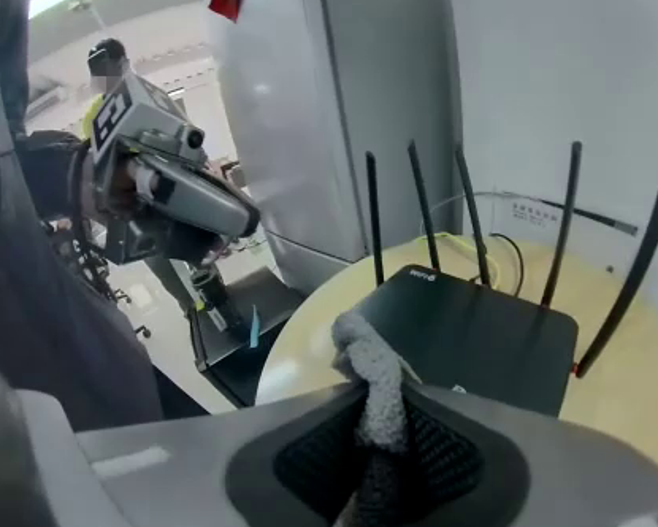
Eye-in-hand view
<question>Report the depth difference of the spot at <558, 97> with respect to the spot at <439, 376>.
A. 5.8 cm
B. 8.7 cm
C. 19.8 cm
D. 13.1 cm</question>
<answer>A.</answer>
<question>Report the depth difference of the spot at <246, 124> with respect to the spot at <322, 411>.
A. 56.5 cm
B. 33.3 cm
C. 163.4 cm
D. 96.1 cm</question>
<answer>A.</answer>
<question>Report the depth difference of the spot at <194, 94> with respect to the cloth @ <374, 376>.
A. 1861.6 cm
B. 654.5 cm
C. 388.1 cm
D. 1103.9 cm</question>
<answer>C.</answer>
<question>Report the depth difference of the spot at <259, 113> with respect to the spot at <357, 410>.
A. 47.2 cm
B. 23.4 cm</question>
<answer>A.</answer>
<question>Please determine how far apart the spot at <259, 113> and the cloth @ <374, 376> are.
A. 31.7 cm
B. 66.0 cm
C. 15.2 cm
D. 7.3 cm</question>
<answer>B.</answer>
